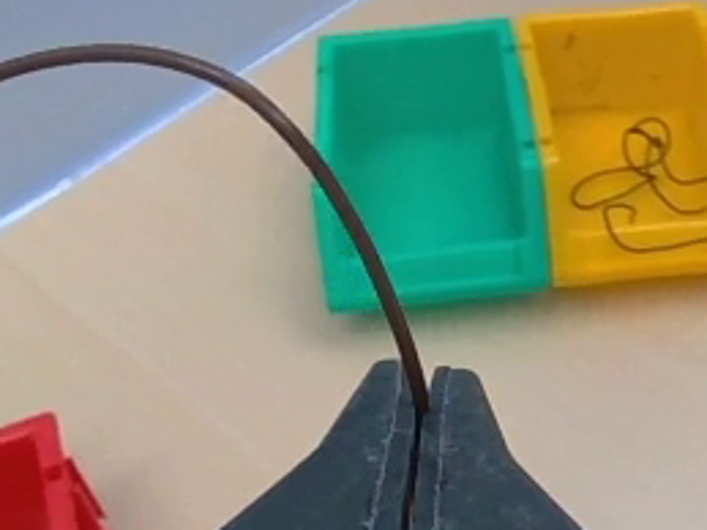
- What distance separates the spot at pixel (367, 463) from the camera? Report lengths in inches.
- Roughly 4.1 in
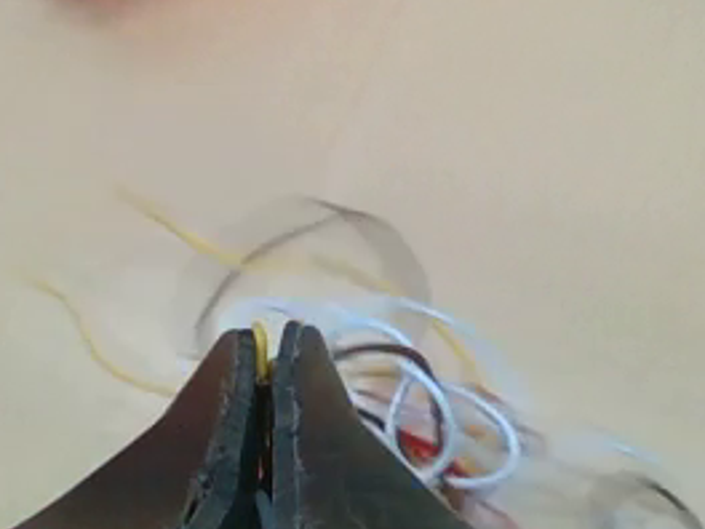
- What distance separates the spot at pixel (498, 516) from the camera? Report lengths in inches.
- Roughly 12.4 in
